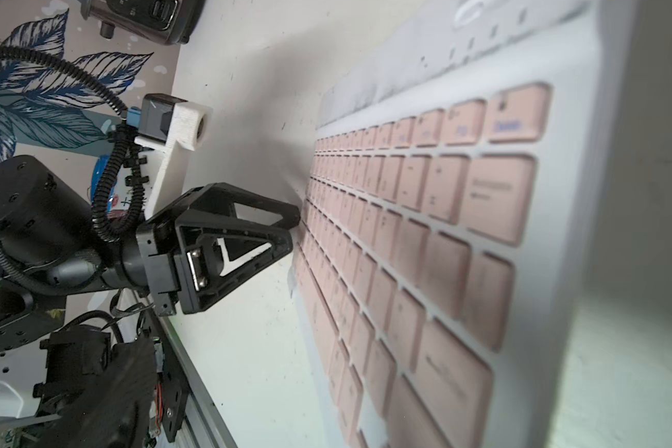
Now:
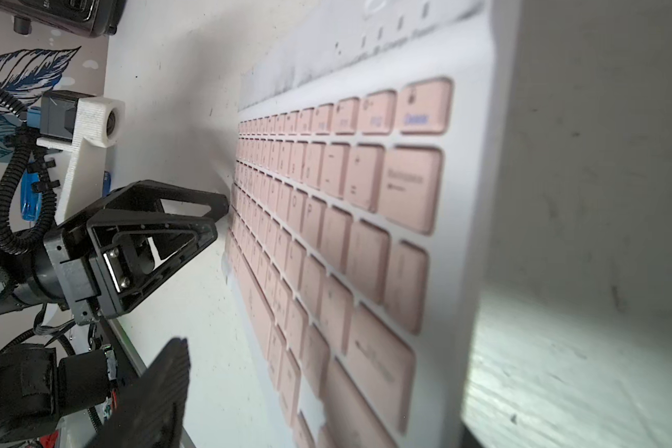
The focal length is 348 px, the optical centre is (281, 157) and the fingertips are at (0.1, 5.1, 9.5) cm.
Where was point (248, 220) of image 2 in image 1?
[318, 235]
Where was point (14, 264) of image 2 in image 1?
[105, 249]
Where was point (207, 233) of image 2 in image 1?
[283, 244]
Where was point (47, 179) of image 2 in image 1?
[138, 174]
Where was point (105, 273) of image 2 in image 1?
[187, 271]
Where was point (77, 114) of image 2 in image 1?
[173, 117]
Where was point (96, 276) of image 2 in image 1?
[178, 272]
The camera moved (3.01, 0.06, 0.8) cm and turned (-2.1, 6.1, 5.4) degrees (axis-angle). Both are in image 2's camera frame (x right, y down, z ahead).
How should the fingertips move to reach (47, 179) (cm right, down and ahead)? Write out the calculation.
Same point in image 1: (138, 174)
Lens distortion: small
Corrected for the turn = (138, 174) rotated by (2.1, -6.1, -5.4) degrees = (95, 178)
Parallax in x = 95 - 47 = 48 px
Pixels from centre = 95 - 281 = -186 px
Depth = (focal length * move right - pixels from centre * move ahead) / parallax = (348 * 3.01 - (-186) * 0.8) / 48 = (1047.48 - (-148.8)) / 48 = 1196.28 / 48 = 24.9 cm
Right of the camera = (x - centre x) * depth / focal length = (47 - 281) * 24.9 / 348 = -16.7 cm
Down from the camera = (y - centre y) * depth / focal length = (179 - 157) * 24.9 / 348 = 1.6 cm
From the fingertips = (right, down, depth) - fingertips = (-16.7, 1.6, 24.9) - (0.1, 5.1, 9.5) = (-16.8, -3.5, 15.4) cm
Would closing now pinch that exact spot? no
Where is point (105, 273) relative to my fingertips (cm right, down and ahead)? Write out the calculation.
Same point in image 1: (187, 271)
Lens distortion: small
Corrected for the turn = (187, 271) rotated by (2.1, -6.1, -5.4) degrees = (158, 271)
Parallax in x = 158 - 105 = 53 px
Pixels from centre = 158 - 281 = -123 px
Depth = (focal length * move right - pixels from centre * move ahead) / parallax = (348 * 3.01 - (-123) * 0.8) / 53 = (1047.48 - (-98.4)) / 53 = 1145.88 / 53 = 21.6 cm
Right of the camera ~ -10.9 cm
Down from the camera ~ 6.7 cm
From the fingertips = (right, down, depth) - fingertips = (-10.9, 6.7, 21.6) - (0.1, 5.1, 9.5) = (-11.0, 1.6, 12.1) cm
Would closing now pinch that exact spot? no
